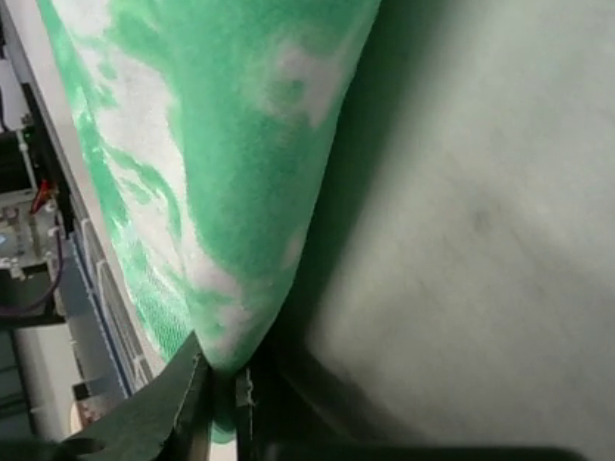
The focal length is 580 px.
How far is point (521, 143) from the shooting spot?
67 mm

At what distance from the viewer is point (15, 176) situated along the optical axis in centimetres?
55.7

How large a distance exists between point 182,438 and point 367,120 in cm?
5.6

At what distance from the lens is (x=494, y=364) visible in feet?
0.26

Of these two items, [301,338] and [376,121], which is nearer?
[376,121]

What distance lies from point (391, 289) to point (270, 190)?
25 mm

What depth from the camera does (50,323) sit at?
200.3 centimetres

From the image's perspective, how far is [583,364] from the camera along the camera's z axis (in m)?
0.07

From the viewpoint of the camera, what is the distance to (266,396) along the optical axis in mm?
102

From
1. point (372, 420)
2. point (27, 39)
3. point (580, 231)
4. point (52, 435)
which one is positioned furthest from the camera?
point (52, 435)

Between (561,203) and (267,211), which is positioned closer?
(561,203)

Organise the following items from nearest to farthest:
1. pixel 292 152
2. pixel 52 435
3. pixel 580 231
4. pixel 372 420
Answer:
1. pixel 580 231
2. pixel 292 152
3. pixel 372 420
4. pixel 52 435

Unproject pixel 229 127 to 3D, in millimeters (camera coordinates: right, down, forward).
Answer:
(-11, -15, 84)

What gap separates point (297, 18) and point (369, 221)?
35mm

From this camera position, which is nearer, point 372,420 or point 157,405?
point 157,405

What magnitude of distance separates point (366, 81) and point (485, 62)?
23mm

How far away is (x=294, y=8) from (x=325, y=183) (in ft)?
0.12

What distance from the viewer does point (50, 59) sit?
0.41 m

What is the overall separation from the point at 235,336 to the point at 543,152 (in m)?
0.07

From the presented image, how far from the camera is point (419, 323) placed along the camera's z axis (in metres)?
0.09

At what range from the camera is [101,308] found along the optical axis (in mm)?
459

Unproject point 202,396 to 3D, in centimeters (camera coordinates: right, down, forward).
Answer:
(-2.1, 3.3, 11.0)

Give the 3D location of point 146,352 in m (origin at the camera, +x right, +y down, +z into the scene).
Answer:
(-0.096, 0.073, 0.336)
